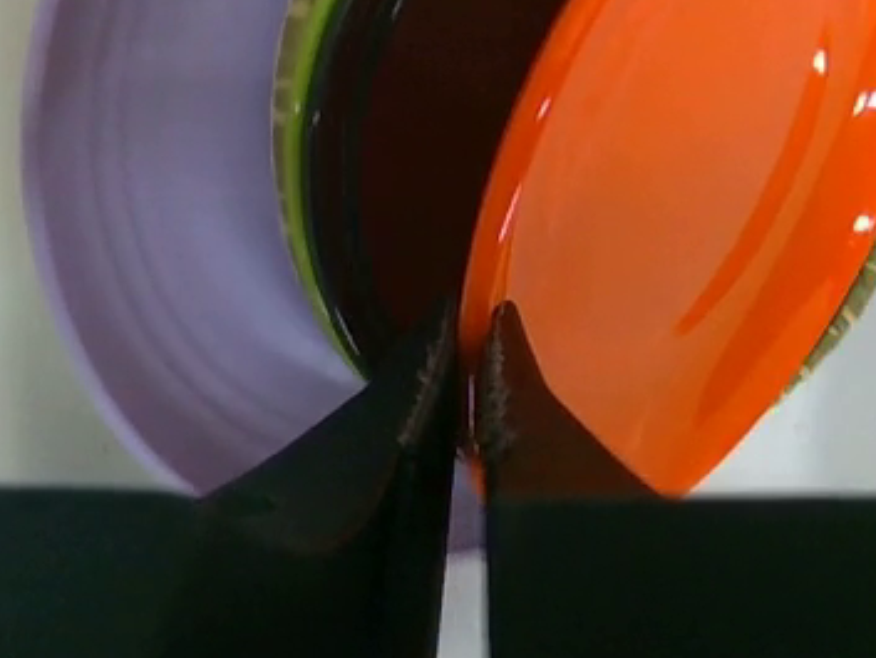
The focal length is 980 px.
Are the gripper and the lilac plate near (204, 356) aligned to within 3 cm? Answer: no
Find the distance between the lilac plate near (204, 356) and the camera. Round it. Answer: Around 19 cm.
